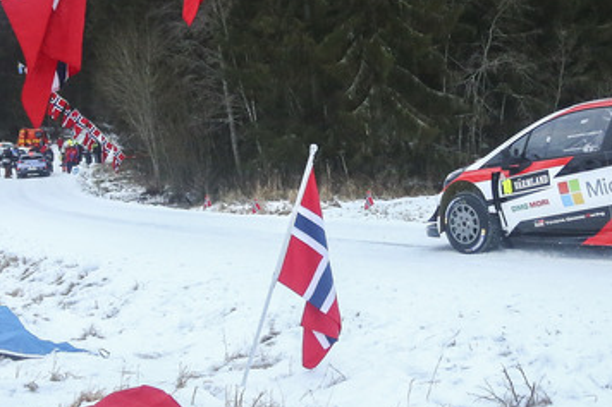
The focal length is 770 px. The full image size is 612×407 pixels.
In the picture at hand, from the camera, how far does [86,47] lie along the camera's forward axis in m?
47.1

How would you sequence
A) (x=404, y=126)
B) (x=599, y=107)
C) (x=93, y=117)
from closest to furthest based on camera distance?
(x=599, y=107)
(x=404, y=126)
(x=93, y=117)

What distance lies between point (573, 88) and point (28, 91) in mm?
26090

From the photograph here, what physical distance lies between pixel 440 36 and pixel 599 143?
16.0m

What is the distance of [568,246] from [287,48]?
49.1 feet

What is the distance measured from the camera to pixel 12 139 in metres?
69.4

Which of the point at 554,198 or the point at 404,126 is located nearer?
the point at 554,198

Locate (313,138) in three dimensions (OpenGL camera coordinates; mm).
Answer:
(221, 2125, -24792)

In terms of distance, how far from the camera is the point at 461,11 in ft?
79.3

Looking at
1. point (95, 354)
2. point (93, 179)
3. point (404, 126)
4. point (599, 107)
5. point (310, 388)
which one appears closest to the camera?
point (310, 388)

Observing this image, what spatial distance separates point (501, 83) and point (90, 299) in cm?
1953

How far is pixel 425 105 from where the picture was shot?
2458 centimetres

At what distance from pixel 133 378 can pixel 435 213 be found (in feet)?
17.1

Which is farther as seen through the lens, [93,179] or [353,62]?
[93,179]

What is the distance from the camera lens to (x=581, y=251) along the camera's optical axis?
10122 mm

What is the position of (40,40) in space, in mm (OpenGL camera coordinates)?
(-1418, 869, -3921)

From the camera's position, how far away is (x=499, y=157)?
1001cm

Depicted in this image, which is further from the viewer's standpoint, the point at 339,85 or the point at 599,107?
the point at 339,85

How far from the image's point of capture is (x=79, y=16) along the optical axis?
412 cm

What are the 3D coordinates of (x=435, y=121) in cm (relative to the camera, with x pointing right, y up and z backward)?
(398, 261, -2433)

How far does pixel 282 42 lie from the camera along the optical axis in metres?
24.3

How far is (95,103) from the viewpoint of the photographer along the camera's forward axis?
45.6 meters

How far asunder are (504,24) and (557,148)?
19.0 meters
